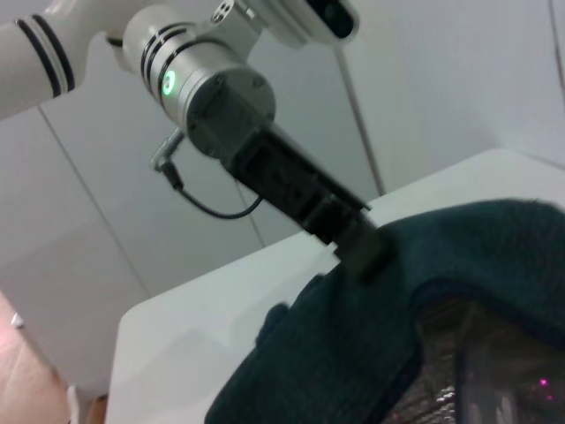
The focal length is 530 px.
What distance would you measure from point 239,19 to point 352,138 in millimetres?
1088

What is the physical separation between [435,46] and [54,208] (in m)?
1.068

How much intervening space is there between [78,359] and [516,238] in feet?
5.450

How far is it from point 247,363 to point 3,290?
1505mm

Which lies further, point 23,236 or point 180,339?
point 23,236

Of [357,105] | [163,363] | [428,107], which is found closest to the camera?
[163,363]

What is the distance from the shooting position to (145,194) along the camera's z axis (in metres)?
1.422

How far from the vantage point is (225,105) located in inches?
11.91

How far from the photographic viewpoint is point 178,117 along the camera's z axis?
320mm

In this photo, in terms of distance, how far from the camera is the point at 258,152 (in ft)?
0.791

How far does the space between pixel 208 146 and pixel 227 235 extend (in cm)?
119.2

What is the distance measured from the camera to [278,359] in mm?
216

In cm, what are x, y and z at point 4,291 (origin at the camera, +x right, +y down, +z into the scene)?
(-79.1, 21.5, 150.7)

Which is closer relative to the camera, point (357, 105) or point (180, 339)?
point (180, 339)

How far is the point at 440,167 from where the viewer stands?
3.169ft

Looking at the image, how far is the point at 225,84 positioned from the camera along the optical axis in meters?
0.304

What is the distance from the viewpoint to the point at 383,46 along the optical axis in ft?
3.196

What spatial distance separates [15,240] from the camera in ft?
4.746

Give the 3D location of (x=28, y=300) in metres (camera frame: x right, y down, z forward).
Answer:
(-0.734, 0.245, 1.525)

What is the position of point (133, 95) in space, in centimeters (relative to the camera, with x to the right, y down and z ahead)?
(-37.7, -28.8, 131.0)

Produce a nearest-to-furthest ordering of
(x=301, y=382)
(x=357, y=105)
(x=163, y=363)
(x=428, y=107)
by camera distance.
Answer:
(x=301, y=382) < (x=163, y=363) < (x=428, y=107) < (x=357, y=105)

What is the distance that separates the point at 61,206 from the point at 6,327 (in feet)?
3.675

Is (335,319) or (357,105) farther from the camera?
(357,105)
